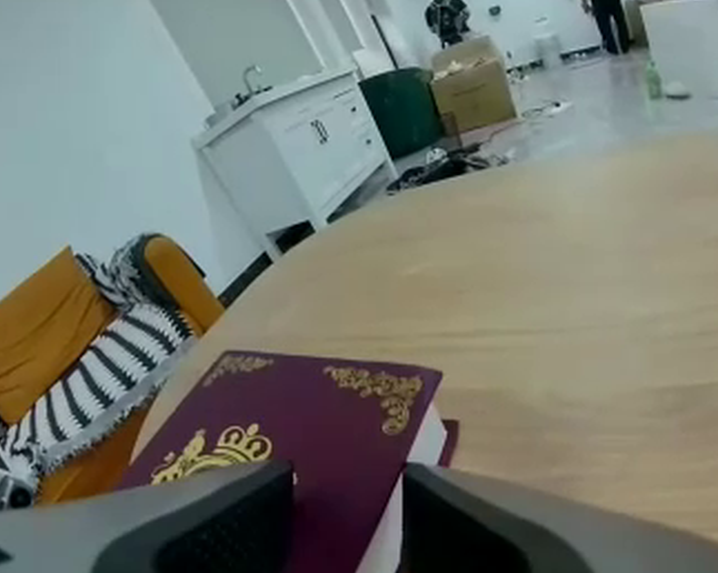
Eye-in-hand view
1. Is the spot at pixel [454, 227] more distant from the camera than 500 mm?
no
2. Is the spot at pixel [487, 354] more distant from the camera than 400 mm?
no
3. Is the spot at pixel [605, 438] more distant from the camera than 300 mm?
no
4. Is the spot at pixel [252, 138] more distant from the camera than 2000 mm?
no
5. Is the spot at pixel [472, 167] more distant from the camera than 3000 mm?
no
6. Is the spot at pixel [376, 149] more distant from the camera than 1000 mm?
yes
